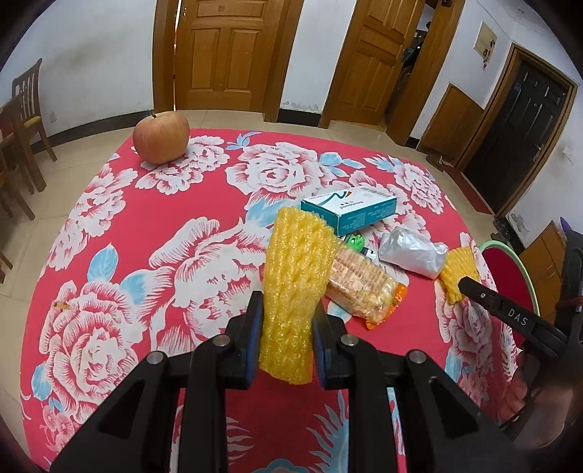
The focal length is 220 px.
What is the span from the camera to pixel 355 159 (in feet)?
1.044

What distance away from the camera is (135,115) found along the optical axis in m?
1.246

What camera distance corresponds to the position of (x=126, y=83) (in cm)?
100.7

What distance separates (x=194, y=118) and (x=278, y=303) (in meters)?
1.862

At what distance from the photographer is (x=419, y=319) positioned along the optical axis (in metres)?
0.168

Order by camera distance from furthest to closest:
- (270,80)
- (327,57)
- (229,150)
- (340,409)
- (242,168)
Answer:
(270,80)
(327,57)
(229,150)
(242,168)
(340,409)

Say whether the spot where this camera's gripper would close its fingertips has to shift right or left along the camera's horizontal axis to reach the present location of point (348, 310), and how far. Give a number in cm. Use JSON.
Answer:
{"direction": "right", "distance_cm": 4.4}

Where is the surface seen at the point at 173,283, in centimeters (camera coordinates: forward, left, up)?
(14.9, 8.5, -3.1)

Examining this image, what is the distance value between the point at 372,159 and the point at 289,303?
1.058 feet

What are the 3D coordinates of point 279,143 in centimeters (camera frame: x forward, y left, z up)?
(30.2, 1.4, 14.0)

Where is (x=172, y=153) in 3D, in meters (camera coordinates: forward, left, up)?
(0.220, 0.134, 0.101)

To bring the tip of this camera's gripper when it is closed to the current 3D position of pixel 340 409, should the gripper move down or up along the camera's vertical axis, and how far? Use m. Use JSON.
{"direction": "down", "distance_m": 0.077}

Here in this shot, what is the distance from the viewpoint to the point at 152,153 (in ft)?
0.670

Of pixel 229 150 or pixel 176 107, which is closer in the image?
pixel 229 150

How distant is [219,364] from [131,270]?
0.132 m

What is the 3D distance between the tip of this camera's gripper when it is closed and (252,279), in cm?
4.5

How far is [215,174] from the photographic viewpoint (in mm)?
234

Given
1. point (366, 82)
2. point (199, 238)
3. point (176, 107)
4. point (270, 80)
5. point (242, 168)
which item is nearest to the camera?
point (199, 238)

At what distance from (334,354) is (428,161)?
2470 mm

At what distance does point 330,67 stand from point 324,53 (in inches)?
4.99

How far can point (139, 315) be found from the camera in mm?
126

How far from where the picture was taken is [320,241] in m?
0.105

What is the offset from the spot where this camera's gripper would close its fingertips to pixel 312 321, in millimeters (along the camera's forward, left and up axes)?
(-40, -10, 0)

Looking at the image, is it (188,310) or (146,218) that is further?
(146,218)

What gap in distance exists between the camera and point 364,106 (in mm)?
1892

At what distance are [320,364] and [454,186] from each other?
2394mm
